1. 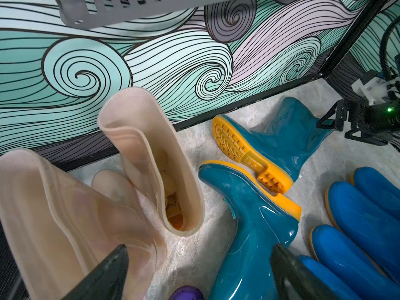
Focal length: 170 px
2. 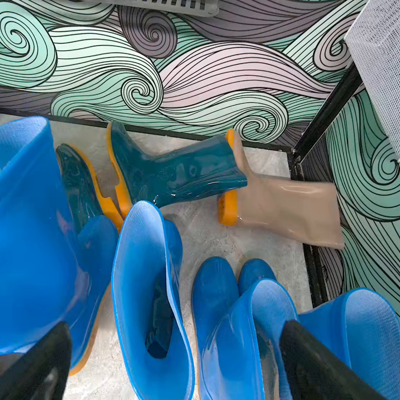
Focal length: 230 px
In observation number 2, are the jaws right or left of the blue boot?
right
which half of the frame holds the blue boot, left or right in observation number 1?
right
